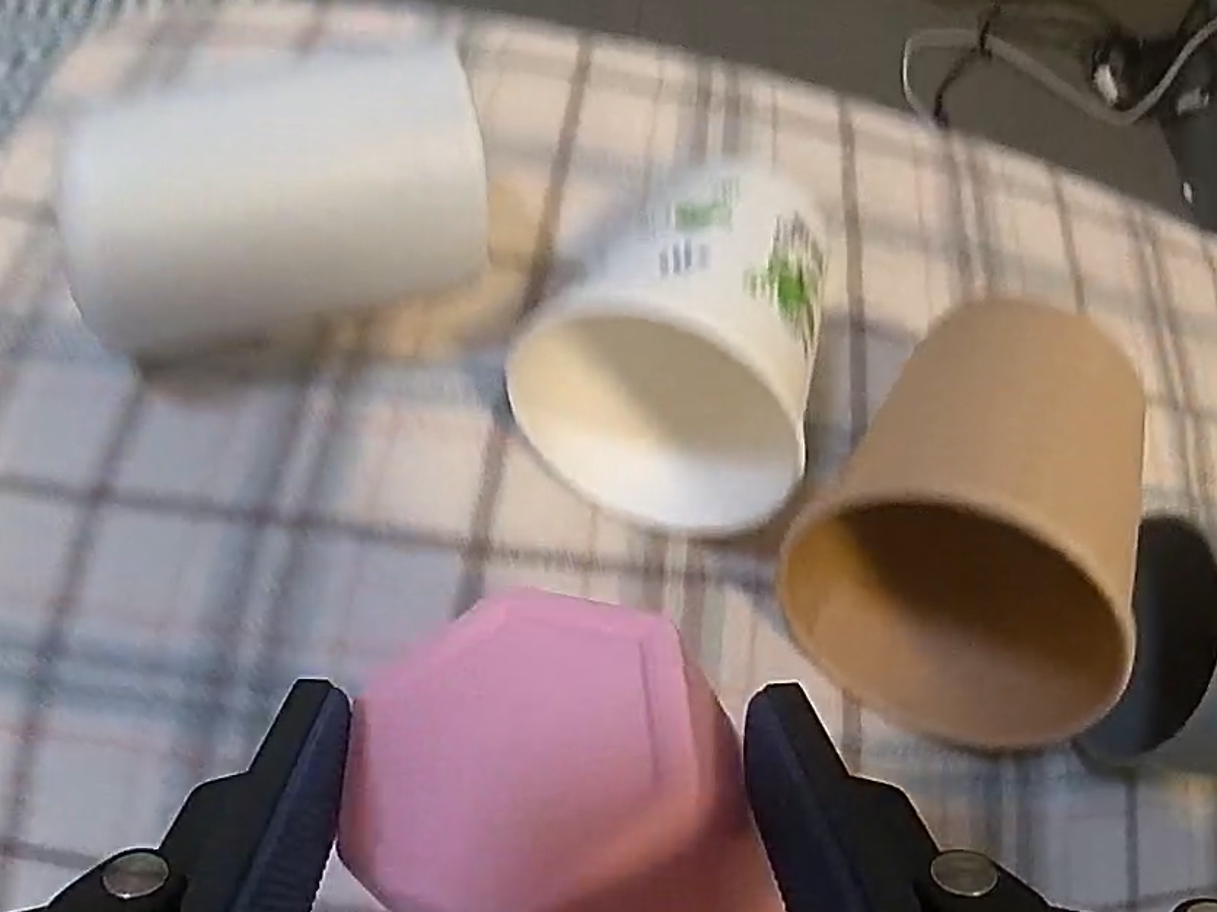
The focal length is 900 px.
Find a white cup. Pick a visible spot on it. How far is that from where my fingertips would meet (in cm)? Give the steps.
Where the fingertips would meet: pixel (541, 705), depth ≈ 13.1 cm
White cup: pixel (655, 388), depth ≈ 20.6 cm
Ahead = object depth − fingertip depth = 20.6 − 13.1 = 7.5 cm
Right of the fingertips ≈ 2.6 cm
Down from the fingertips ≈ -5.4 cm
Straight-line distance = √(ahead² + right² + down²) = √(7.5² + 2.6² + (-5.4)²) = 9.6 cm
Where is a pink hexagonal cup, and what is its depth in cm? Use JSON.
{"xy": [542, 788], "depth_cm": 10.5}
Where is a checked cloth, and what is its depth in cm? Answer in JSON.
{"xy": [80, 571], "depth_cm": 20.0}
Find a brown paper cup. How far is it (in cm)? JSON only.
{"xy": [962, 571], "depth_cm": 23.4}
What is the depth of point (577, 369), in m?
0.209
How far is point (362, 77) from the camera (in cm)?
19.2
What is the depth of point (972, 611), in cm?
22.8
